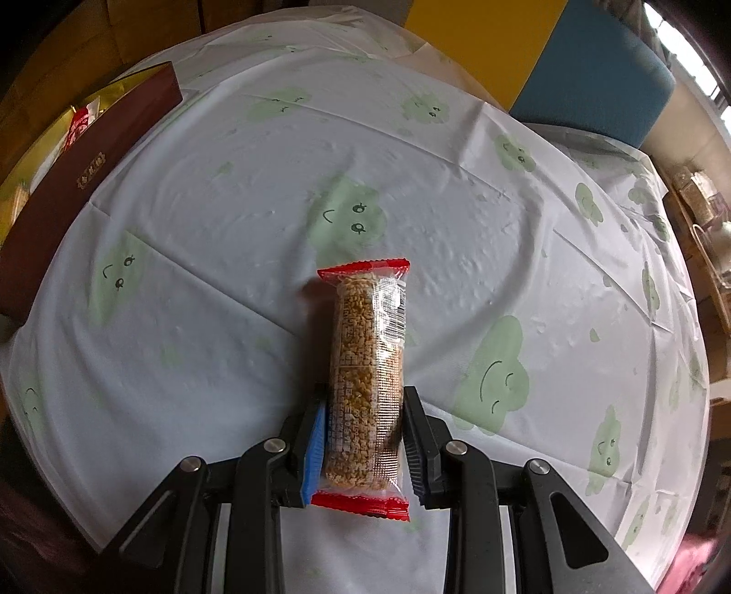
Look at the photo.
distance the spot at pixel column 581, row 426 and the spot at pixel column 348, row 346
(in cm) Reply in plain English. The spot at pixel column 581, row 426 and the spot at pixel column 348, row 346 are 16.1 cm apart.
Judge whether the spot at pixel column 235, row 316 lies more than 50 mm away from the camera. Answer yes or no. yes
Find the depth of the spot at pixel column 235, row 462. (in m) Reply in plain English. Seen from the camera, the spot at pixel column 235, row 462 lies at a depth of 0.075 m.
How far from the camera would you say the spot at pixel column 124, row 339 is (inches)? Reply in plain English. The camera sees the spot at pixel column 124, row 339 at a depth of 4.3 in.
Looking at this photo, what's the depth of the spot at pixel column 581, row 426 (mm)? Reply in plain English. The estimated depth of the spot at pixel column 581, row 426 from the camera is 132 mm.
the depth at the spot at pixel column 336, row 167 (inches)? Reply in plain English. Relative to the camera, the spot at pixel column 336, row 167 sits at a depth of 6.4 in.
